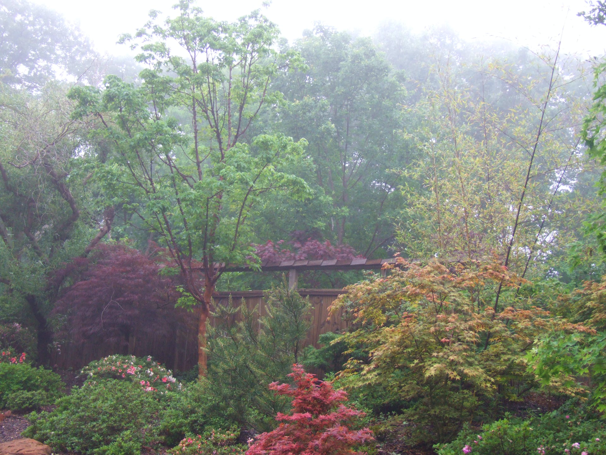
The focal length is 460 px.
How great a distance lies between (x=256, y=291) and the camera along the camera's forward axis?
9.17 metres

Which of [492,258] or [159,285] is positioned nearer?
[492,258]

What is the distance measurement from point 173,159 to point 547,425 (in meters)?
7.66

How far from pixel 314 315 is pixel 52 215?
574 cm

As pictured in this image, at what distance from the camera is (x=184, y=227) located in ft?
26.7

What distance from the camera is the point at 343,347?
6434 mm

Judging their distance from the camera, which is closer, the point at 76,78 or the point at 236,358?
the point at 236,358

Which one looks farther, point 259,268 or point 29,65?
point 29,65

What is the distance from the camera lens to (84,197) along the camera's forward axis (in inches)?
387

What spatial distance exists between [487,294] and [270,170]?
3.85 metres

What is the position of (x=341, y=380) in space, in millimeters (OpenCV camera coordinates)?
(409, 1646, 4984)

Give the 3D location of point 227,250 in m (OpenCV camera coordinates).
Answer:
(-1.21, 0.37, 7.39)

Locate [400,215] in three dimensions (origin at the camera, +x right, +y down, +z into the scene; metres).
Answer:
(2.48, -0.29, 11.74)

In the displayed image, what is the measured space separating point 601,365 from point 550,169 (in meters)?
2.91

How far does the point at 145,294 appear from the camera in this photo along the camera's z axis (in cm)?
852

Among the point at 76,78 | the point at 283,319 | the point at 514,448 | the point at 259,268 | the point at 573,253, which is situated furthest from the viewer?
the point at 76,78

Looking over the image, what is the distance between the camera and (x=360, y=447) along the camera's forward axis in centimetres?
367

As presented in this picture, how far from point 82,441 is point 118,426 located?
361 millimetres

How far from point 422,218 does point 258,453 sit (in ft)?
26.9

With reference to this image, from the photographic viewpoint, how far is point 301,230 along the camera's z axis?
11711 millimetres

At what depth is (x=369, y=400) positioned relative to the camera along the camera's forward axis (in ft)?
16.7

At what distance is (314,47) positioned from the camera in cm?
1413

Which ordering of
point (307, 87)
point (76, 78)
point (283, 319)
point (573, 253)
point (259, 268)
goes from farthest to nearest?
point (76, 78)
point (307, 87)
point (259, 268)
point (283, 319)
point (573, 253)
